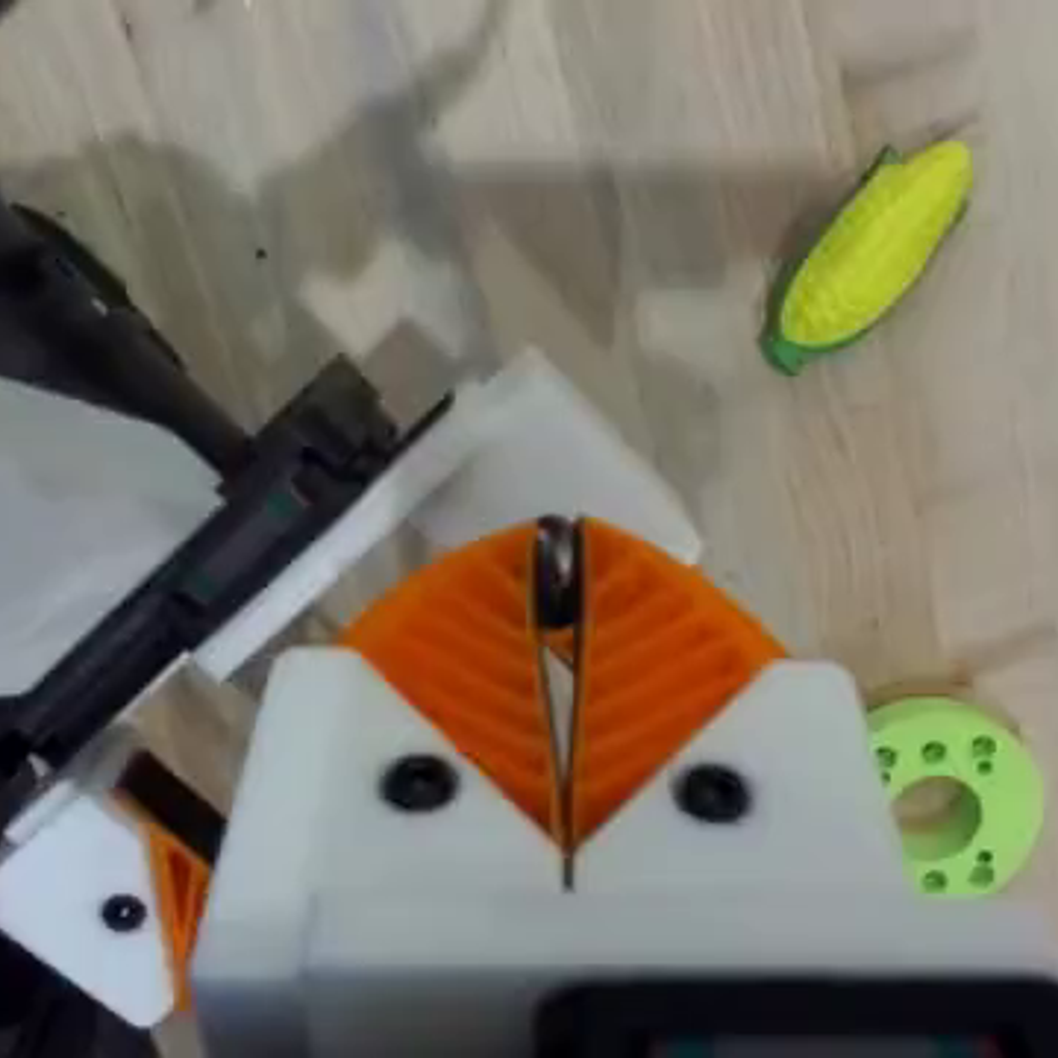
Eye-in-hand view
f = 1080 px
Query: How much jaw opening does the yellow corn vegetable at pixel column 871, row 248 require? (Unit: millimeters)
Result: That'd be about 35 millimeters.
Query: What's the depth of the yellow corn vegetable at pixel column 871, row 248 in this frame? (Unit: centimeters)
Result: 35.3 centimeters, roughly.
